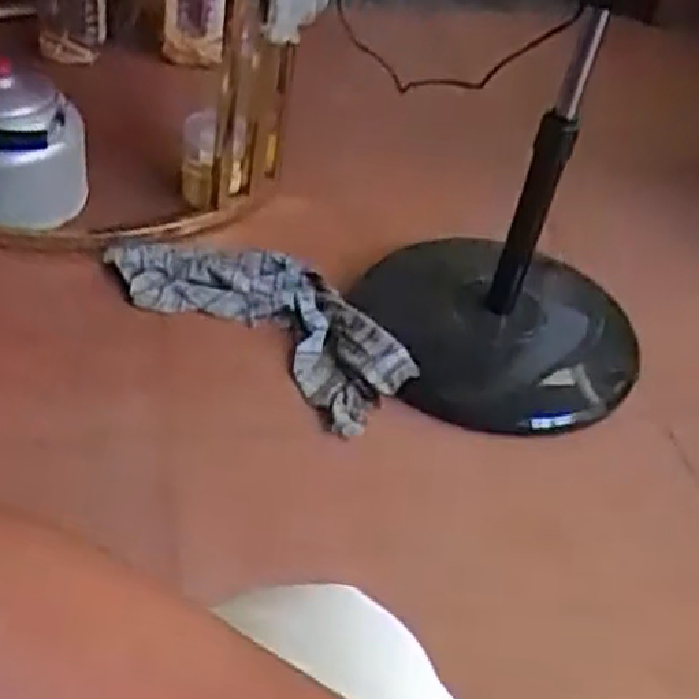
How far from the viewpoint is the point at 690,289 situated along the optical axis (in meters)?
1.39

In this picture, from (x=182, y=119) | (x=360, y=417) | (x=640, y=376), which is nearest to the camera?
(x=360, y=417)

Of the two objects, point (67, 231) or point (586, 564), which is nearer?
point (586, 564)

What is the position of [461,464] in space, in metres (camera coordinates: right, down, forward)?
(0.128, 0.132, 1.204)

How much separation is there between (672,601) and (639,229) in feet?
1.89

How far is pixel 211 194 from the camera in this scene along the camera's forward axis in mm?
1403

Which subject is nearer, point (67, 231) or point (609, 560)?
point (609, 560)

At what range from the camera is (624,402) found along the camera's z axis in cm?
127.9

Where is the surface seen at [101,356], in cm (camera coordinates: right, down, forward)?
(-30.8, 0.8, 126.3)

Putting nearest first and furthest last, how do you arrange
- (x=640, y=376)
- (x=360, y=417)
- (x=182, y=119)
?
(x=360, y=417)
(x=640, y=376)
(x=182, y=119)

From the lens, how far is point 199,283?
1282mm

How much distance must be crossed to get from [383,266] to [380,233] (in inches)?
9.63

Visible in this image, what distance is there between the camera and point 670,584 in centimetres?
118.6

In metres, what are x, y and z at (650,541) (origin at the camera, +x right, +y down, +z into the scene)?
(0.339, 0.216, 1.202)

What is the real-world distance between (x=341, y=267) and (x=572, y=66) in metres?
0.55

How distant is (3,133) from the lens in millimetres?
1206

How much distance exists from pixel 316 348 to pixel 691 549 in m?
0.48

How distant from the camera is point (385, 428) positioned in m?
1.20

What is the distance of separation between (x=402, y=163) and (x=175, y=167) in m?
0.33

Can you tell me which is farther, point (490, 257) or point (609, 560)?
point (490, 257)

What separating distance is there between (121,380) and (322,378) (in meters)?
0.25

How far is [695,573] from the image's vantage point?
3.891 ft

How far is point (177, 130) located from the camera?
1.46 metres
